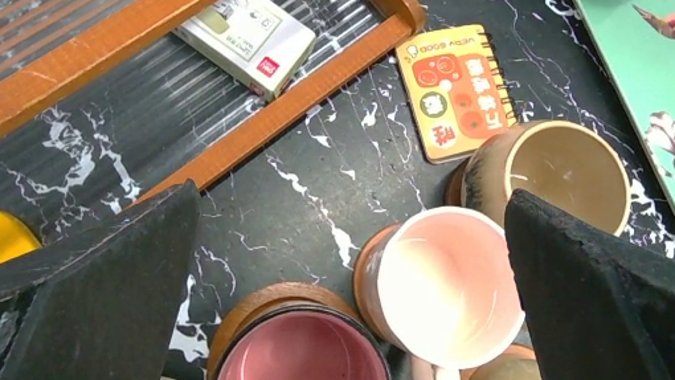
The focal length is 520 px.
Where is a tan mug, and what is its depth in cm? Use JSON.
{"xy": [557, 160], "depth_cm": 36.3}
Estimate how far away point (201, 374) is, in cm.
34.7
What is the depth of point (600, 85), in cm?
45.3
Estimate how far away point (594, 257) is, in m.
0.093
